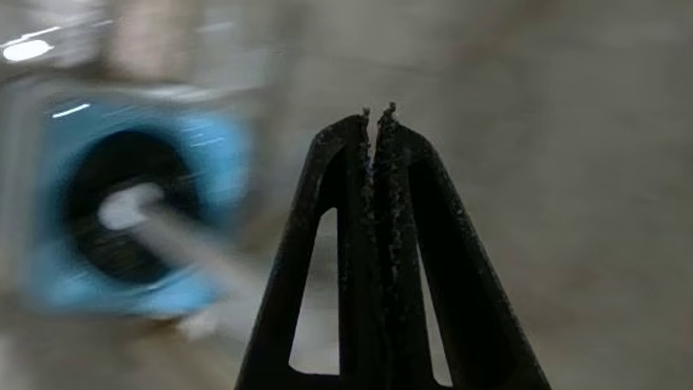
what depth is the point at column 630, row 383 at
90.7 cm.
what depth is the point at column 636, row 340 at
89.6 cm.
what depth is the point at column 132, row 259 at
37.5 cm.
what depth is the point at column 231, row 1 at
51.3 cm.
